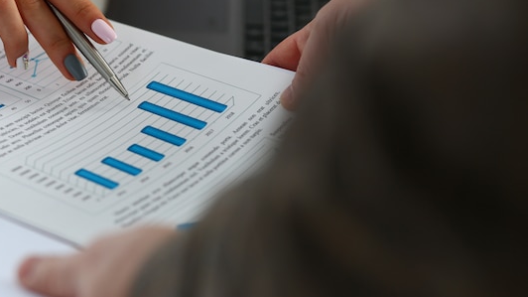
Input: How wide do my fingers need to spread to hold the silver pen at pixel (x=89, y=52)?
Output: Approximately 10 millimetres.
